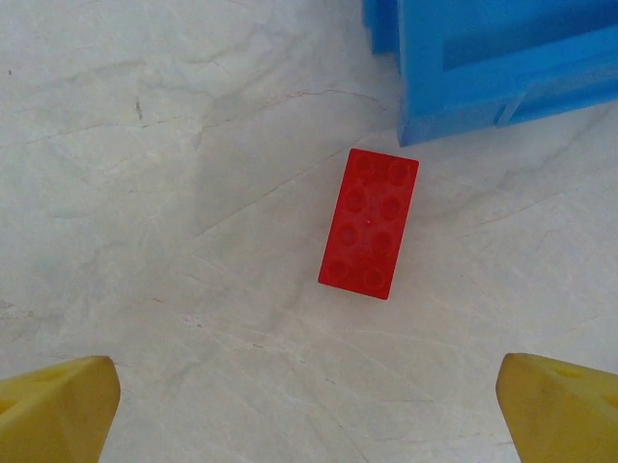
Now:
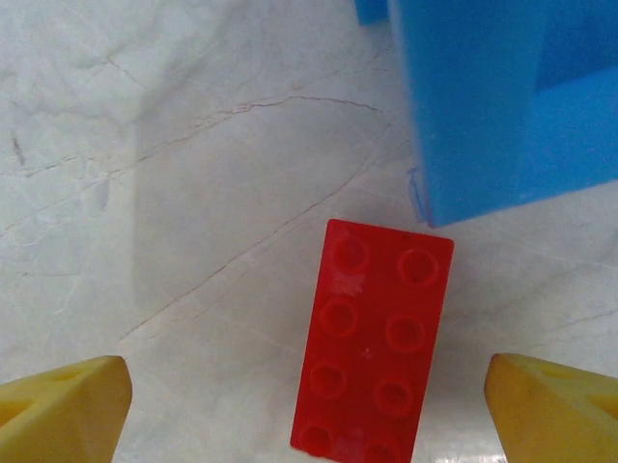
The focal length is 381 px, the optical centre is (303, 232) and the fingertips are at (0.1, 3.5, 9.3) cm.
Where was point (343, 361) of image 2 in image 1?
[355, 224]
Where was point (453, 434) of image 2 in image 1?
[416, 292]
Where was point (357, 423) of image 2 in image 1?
[362, 260]
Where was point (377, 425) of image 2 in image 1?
[373, 262]
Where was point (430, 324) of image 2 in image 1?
[405, 200]
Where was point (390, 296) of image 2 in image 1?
[384, 187]
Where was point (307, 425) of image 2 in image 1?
[332, 262]
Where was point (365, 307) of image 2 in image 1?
[369, 192]
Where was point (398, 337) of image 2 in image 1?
[388, 207]
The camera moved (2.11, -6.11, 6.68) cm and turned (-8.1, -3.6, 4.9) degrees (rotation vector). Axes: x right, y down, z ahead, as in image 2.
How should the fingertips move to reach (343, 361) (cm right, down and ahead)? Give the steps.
Match in image 1: (355, 224)
Lens distortion: small
Without the rotation = (355, 224) rotated by (8.1, 3.6, -4.9) degrees = (377, 164)
Disparity in y = 164 - 361 = -197 px
Pixels from centre = 164 - 232 = -68 px
Depth = (focal length × move down - pixels from centre × move ahead) / disparity = (381 × (-6.11) - (-68) × 6.68) / (-197) = (-2327.91 - (-454.24)) / (-197) = -1873.67 / (-197) = 9.5 cm
Right of the camera = (x - centre x) × depth / focal length = (343 - 303) × 9.5 / 381 = 1.0 cm
Down from the camera = (y - centre y) × depth / focal length = (361 - 232) × 9.5 / 381 = 3.2 cm
Offset = (right, down, depth) - fingertips = (1.0, 3.2, 9.5) - (0.1, 3.5, 9.3) = (0.9, -0.3, 0.2) cm
Would closing now pinch that exact spot? yes
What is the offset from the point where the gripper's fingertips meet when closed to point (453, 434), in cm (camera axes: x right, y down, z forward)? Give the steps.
Match in image 1: (416, 292)
Lens distortion: small
Without the rotation = (416, 292) rotated by (8.1, 3.6, -4.9) degrees = (444, 227)
Disparity in y = 227 - 434 = -207 px
Pixels from centre = 227 - 232 = -5 px
Depth = (focal length × move down - pixels from centre × move ahead) / disparity = (381 × (-6.11) - (-5) × 6.68) / (-207) = (-2327.91 - (-33.4)) / (-207) = -2294.51 / (-207) = 11.1 cm
Right of the camera = (x - centre x) × depth / focal length = (453 - 303) × 11.1 / 381 = 4.4 cm
Down from the camera = (y - centre y) × depth / focal length = (434 - 232) × 11.1 / 381 = 5.9 cm
Offset = (right, down, depth) - fingertips = (4.4, 5.9, 11.1) - (0.1, 3.5, 9.3) = (4.3, 2.4, 1.8) cm
Would closing now pinch that exact spot? no
